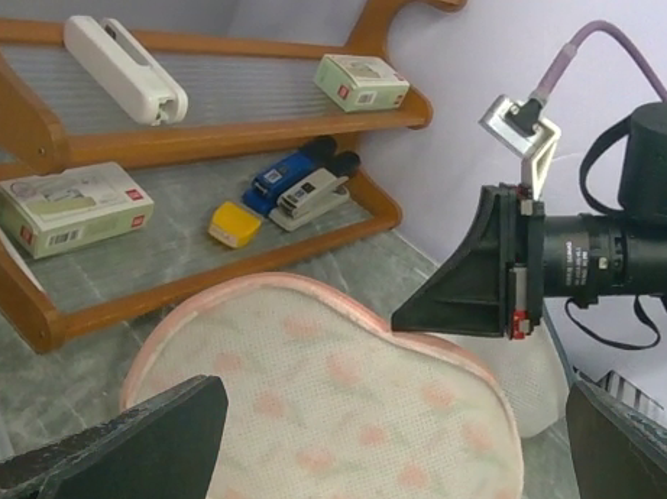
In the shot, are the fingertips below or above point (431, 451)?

The fingertips appear above point (431, 451) in the shot.

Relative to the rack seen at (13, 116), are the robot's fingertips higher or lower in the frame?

The robot's fingertips are lower in the frame.

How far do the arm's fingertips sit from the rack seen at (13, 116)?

15 inches from the fingertips.

